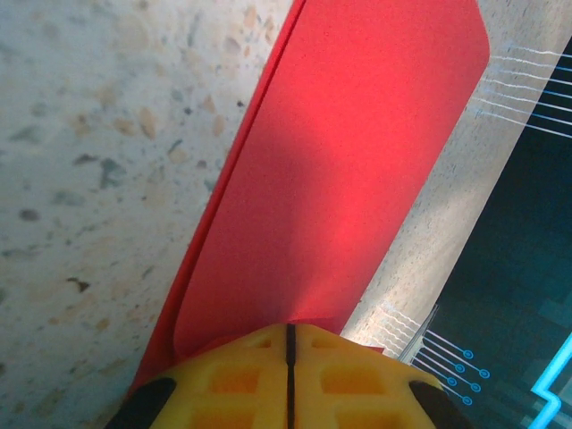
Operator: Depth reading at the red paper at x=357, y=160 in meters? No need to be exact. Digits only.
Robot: 0.09
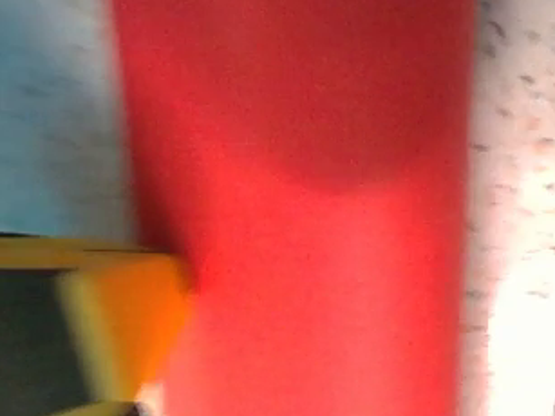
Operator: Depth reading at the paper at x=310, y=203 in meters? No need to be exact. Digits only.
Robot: 0.14
